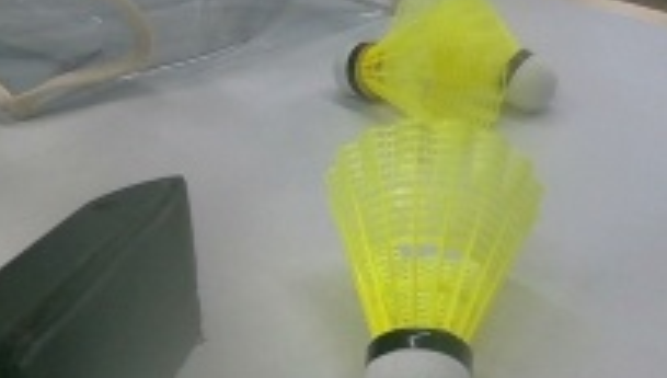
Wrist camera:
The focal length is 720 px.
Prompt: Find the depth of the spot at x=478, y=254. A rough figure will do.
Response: Roughly 188mm

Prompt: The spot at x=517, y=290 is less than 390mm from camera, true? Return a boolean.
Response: True

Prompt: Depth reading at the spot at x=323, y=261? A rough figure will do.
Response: Roughly 244mm

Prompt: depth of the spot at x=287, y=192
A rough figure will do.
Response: Roughly 281mm

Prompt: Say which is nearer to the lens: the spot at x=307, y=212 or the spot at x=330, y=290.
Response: The spot at x=330, y=290

